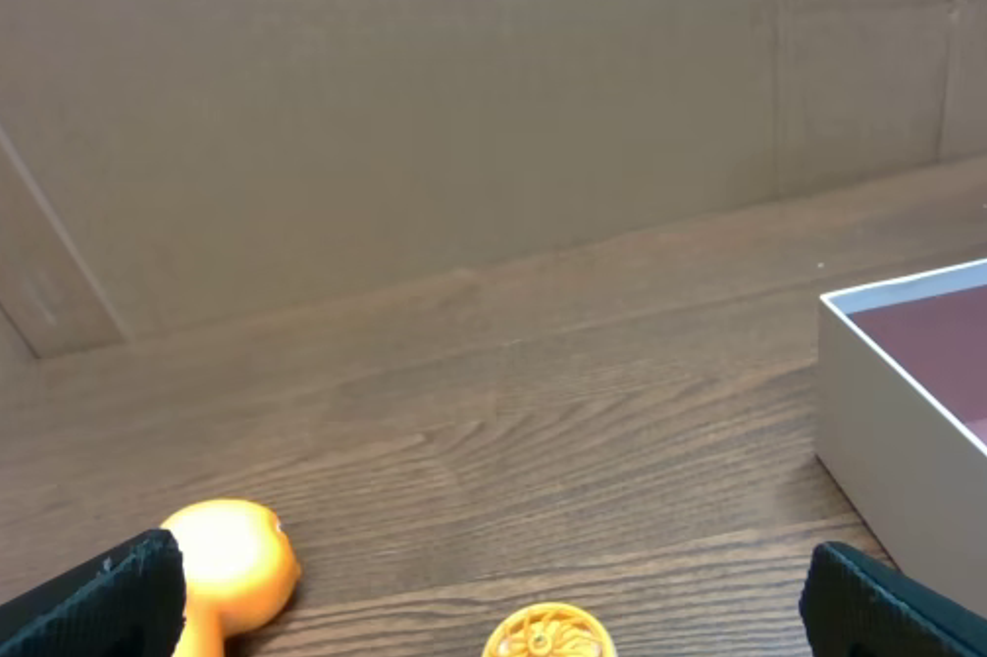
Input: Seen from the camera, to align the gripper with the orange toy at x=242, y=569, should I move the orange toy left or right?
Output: right
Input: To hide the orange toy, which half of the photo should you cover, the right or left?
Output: left
